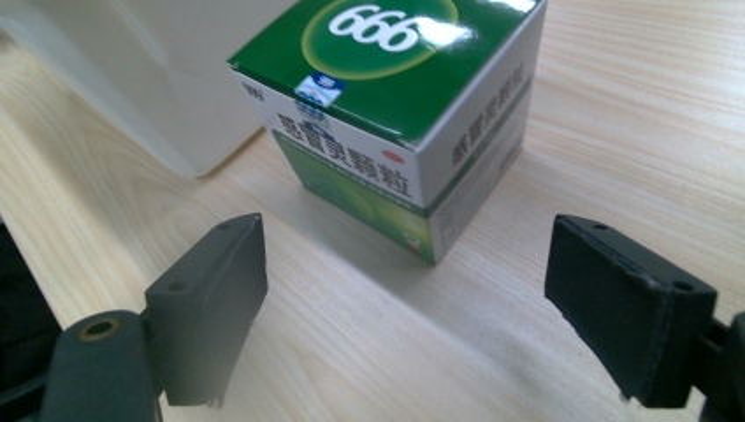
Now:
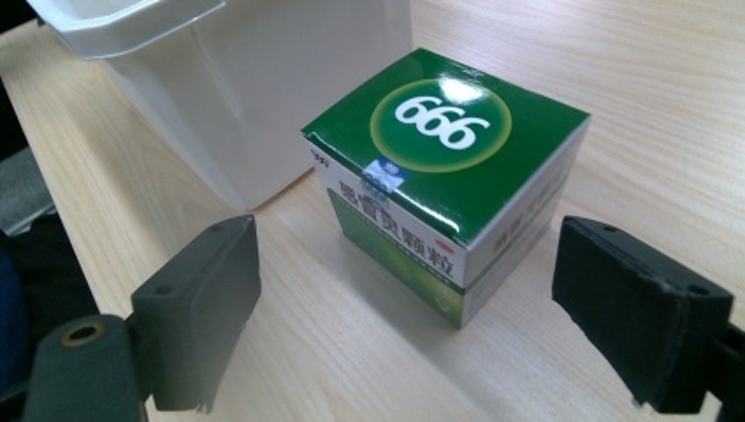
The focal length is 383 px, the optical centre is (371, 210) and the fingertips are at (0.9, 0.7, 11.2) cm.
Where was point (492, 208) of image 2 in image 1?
[442, 103]
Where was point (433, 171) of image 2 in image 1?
[372, 77]
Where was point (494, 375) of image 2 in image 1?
[476, 307]
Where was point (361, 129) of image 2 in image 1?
[292, 49]
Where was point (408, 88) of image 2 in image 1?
[342, 2]
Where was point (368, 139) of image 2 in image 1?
[300, 58]
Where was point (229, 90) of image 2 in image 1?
[145, 31]
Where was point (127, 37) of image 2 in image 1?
out of view
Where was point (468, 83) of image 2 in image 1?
out of view
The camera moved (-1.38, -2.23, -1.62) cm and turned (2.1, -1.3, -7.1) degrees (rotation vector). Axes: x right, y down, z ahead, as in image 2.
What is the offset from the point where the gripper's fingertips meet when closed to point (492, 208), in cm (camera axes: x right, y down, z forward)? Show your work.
Same point in image 1: (442, 103)
Lens distortion: small
Corrected for the turn = (442, 103) rotated by (-2.1, 1.3, 7.1) degrees = (462, 128)
Shift in y = 128 - 208 = -80 px
Pixels from centre = 128 - 210 = -82 px
Depth = (focal length × move down - pixels from centre × move ahead) / shift = (383 × (-2.23) - (-82) × (-1.62)) / (-80) = (-854.09 - 132.84) / (-80) = -986.93 / (-80) = 12.3 cm
Right of the camera = (x - centre x) × depth / focal length = (492 - 371) × 12.3 / 383 = 3.9 cm
Down from the camera = (y - centre y) × depth / focal length = (208 - 210) × 12.3 / 383 = -0.1 cm
Offset = (right, down, depth) - fingertips = (3.9, -0.1, 12.3) - (0.9, 0.7, 11.2) = (3.0, -0.8, 1.1) cm
Between the fingers? maybe
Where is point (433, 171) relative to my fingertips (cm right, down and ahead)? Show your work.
Same point in image 1: (372, 77)
Lens distortion: small
Corrected for the turn = (372, 77) rotated by (-2.1, 1.3, 7.1) degrees = (396, 94)
Shift in y = 94 - 171 = -77 px
Pixels from centre = 94 - 210 = -116 px
Depth = (focal length × move down - pixels from centre × move ahead) / shift = (383 × (-2.23) - (-116) × (-1.62)) / (-77) = (-854.09 - 187.92) / (-77) = -1042.01 / (-77) = 13.5 cm
Right of the camera = (x - centre x) × depth / focal length = (433 - 371) × 13.5 / 383 = 2.2 cm
Down from the camera = (y - centre y) × depth / focal length = (171 - 210) × 13.5 / 383 = -1.4 cm
Offset = (right, down, depth) - fingertips = (2.2, -1.4, 13.5) - (0.9, 0.7, 11.2) = (1.3, -2.1, 2.3) cm
Between the fingers? no
